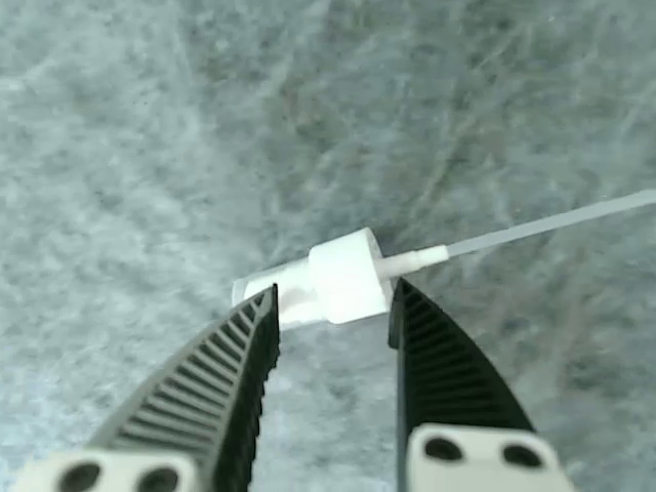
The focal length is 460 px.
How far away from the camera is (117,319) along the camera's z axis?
134mm

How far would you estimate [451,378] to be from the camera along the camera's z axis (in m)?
0.093

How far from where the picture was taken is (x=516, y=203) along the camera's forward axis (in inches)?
4.69

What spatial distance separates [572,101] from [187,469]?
0.110 m

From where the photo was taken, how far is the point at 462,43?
0.102 m

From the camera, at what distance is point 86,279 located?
12.8cm

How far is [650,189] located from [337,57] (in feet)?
0.281

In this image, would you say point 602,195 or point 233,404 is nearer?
point 233,404

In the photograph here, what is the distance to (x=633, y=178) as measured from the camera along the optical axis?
11.6 cm

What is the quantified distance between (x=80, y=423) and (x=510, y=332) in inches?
5.46

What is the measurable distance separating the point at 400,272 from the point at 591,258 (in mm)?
54

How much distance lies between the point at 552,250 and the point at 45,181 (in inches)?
5.20

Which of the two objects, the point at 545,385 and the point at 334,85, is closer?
the point at 334,85

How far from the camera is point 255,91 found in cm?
10.7

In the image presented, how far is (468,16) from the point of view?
3.93 inches

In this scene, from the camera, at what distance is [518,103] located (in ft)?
0.355

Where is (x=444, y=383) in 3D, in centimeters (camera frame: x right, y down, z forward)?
(2.3, 2.6, 9.1)

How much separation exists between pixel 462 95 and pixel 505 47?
0.013m

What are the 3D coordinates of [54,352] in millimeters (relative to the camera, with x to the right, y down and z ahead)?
(-81, 30, 138)

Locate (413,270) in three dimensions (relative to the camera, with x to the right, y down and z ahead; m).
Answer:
(0.023, 0.005, 0.120)
